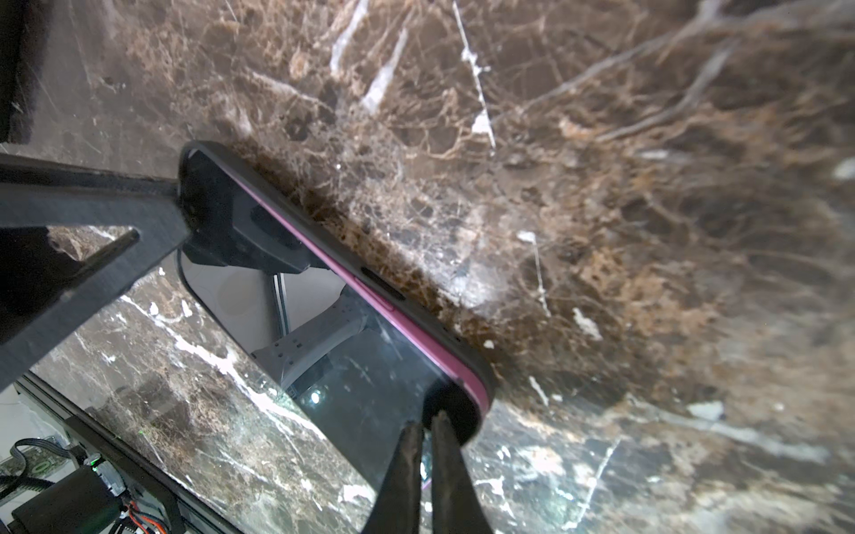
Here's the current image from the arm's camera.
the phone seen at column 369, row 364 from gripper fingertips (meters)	0.03
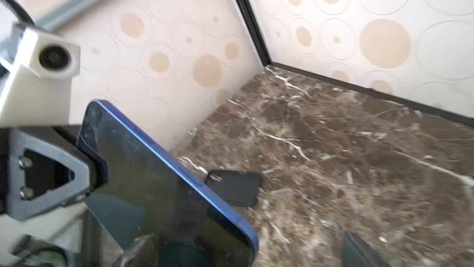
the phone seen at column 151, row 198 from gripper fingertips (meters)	0.07
